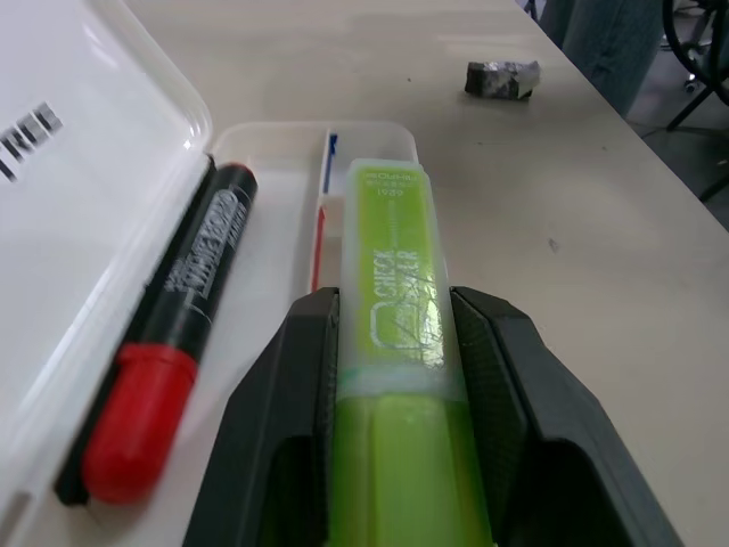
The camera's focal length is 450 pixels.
Give the pixel coordinates of the lime-green marker. Answer: (392, 341)
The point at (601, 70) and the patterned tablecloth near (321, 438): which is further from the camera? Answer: no patterned tablecloth visible
Can you tell how far the point at (172, 171) is from the camera? Answer: 17.3 centimetres
What depth does the camera see the point at (136, 47) at? Answer: 17.5 centimetres
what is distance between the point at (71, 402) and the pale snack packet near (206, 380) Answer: not in this picture
